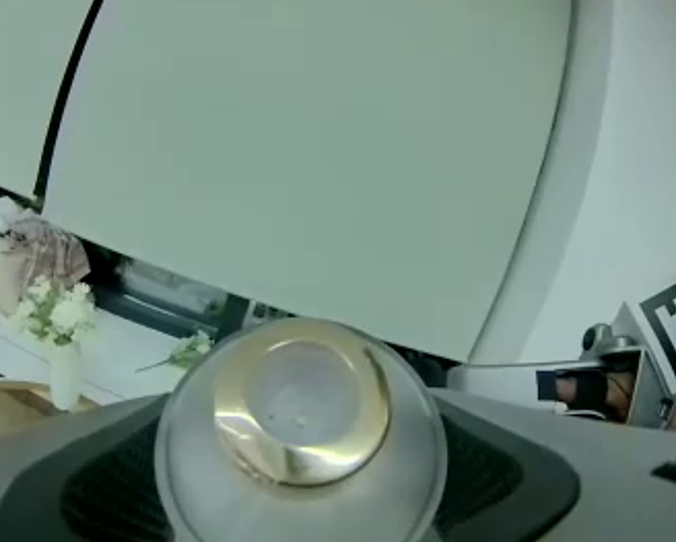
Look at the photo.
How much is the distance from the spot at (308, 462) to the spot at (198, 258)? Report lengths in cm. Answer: roughly 101.0 cm
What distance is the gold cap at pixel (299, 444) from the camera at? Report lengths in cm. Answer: About 8.1 cm from the camera.
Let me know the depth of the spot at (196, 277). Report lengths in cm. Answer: About 98.8 cm from the camera.
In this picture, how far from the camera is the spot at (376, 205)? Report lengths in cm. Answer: Depth: 101.0 cm.
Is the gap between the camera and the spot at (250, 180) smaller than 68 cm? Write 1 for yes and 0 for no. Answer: 0
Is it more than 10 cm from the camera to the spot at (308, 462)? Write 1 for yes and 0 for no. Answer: 0
